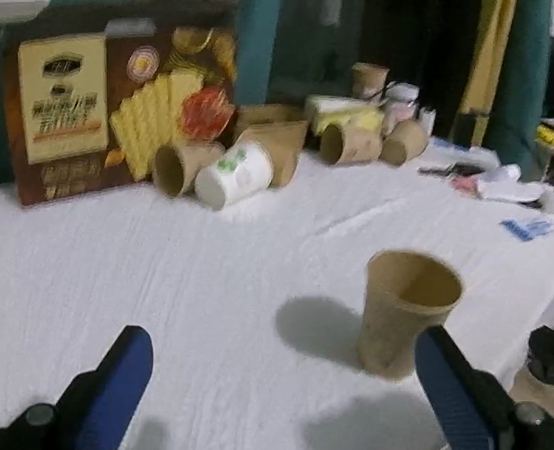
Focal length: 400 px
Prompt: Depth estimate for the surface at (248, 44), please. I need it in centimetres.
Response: 65

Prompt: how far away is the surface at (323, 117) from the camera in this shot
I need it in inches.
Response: 26

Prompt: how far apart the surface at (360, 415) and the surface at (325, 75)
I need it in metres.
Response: 1.32

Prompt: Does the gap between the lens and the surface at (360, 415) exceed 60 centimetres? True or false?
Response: False.

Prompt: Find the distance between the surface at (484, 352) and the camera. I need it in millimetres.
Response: 325

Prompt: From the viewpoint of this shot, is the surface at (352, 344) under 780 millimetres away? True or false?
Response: True.

